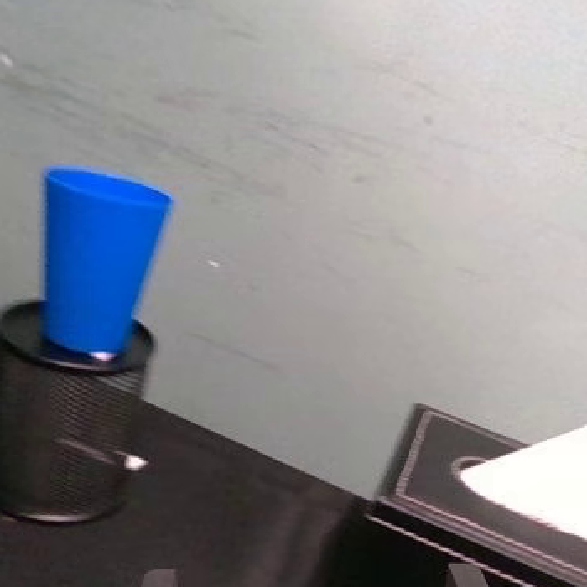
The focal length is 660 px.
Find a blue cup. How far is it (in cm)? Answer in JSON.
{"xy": [103, 218], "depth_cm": 30.1}
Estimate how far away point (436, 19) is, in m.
0.590
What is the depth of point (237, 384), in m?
0.783
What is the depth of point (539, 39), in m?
0.564
